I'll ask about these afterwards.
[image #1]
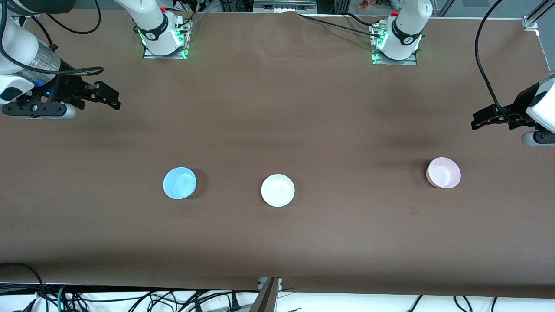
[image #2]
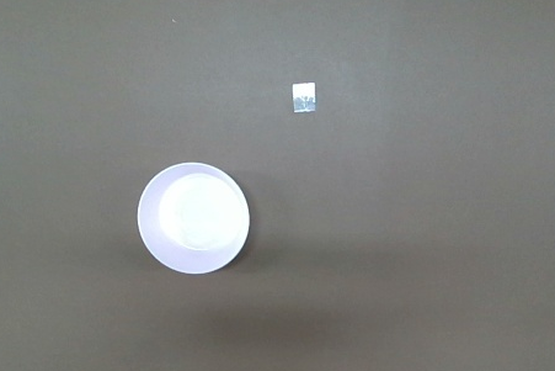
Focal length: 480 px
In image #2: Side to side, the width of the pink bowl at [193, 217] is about 127 mm.
